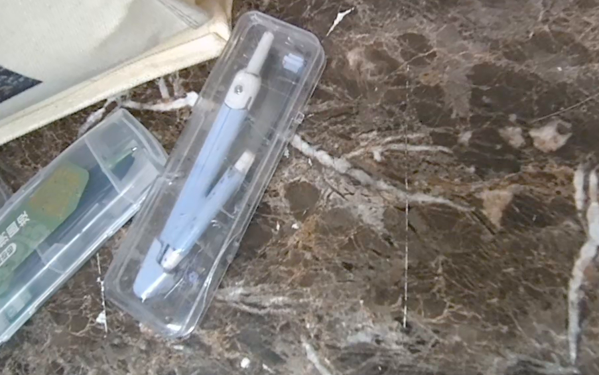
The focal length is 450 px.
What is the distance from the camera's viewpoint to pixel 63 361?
0.226 metres

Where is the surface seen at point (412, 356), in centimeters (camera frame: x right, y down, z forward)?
(4.7, 6.3, 18.2)

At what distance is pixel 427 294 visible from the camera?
7.25 inches

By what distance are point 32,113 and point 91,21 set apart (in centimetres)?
8.1

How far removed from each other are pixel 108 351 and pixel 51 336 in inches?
1.26

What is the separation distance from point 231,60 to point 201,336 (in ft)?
0.387

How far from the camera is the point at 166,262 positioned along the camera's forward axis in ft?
0.663

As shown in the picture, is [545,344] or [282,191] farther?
[282,191]

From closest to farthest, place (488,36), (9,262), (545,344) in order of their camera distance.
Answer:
1. (545,344)
2. (488,36)
3. (9,262)

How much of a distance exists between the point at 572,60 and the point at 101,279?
237 mm

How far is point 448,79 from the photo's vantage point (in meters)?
0.196

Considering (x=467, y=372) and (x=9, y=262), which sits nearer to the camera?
(x=467, y=372)

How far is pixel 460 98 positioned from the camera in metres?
0.193

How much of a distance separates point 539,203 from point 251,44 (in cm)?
14.3

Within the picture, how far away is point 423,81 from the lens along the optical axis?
7.83 inches

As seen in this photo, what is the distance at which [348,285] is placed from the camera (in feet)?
0.636

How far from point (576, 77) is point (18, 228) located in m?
0.260

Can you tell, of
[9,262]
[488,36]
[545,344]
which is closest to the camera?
[545,344]

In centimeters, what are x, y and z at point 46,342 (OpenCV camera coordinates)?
(-11.8, 6.7, 23.0)

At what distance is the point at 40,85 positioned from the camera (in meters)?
0.208

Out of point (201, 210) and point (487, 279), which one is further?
point (201, 210)

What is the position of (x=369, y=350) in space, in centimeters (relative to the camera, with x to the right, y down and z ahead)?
(3.0, 6.2, 18.8)

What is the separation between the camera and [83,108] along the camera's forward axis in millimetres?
248
